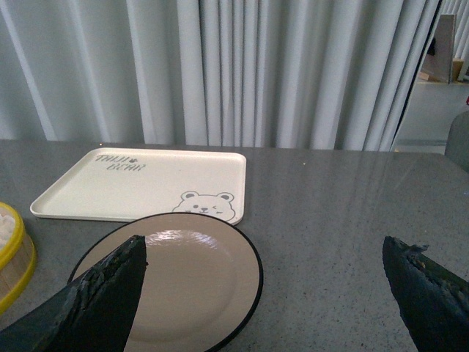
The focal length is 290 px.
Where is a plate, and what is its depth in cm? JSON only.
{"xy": [198, 279], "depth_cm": 37.1}
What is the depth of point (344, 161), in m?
0.703
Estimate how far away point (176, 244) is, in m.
0.417
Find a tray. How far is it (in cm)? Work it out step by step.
Location: (147, 184)
Endpoints: (55, 182), (245, 189)
Apparent size = sqrt((245 - 55)^2 + (189 - 182)^2) = 190 px
True size: about 37.3 cm
Distance = focal length * true size / apparent size = 290 * 37.3 / 190 = 56.9 cm
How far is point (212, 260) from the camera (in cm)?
39.1
